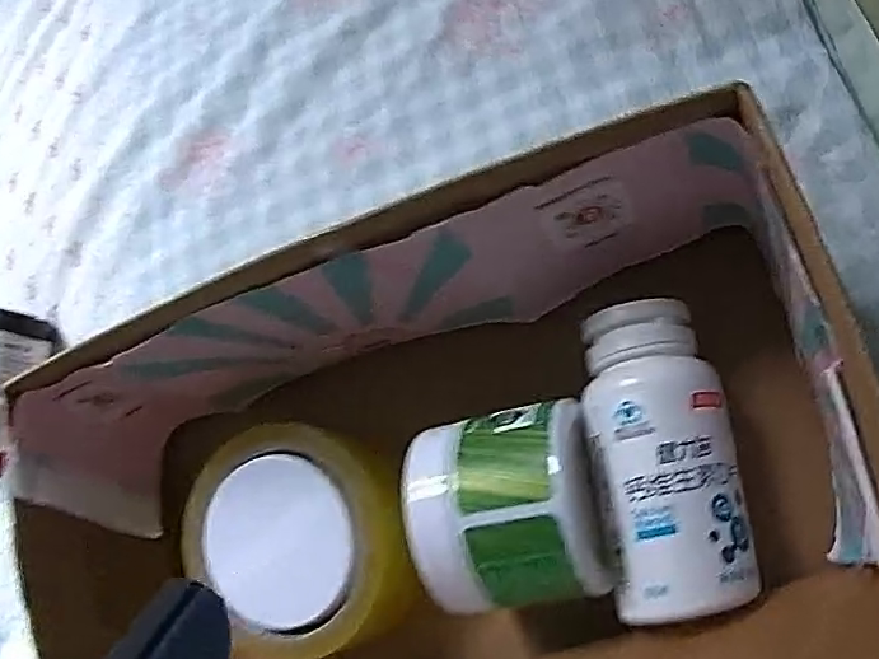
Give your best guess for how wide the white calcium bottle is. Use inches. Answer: 2in
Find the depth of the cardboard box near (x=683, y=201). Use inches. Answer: 10in
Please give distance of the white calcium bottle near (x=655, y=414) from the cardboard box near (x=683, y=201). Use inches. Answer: 3in
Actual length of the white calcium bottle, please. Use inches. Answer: 4in
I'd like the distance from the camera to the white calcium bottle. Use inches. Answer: 10in
